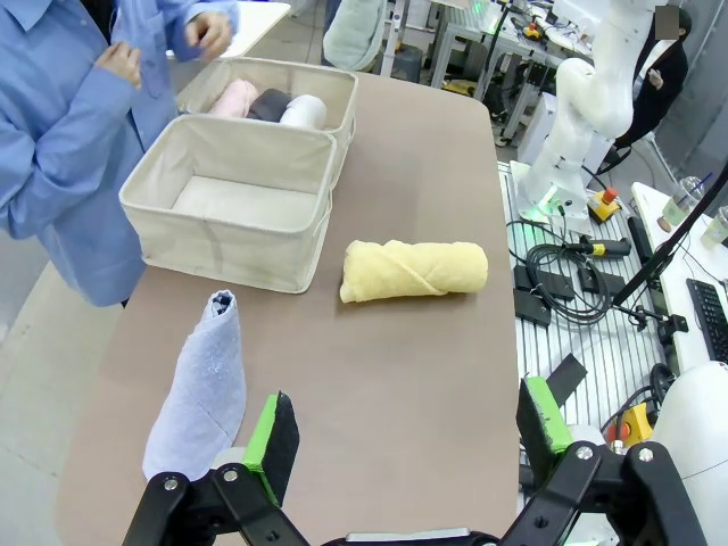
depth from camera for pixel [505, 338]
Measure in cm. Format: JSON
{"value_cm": 61.7}

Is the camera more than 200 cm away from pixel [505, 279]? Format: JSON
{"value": false}

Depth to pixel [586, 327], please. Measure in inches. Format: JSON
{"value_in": 33.0}

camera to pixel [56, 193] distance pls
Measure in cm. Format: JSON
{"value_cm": 46.8}

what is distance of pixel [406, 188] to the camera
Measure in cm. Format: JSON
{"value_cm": 78.3}

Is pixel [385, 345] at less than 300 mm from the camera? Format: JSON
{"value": false}

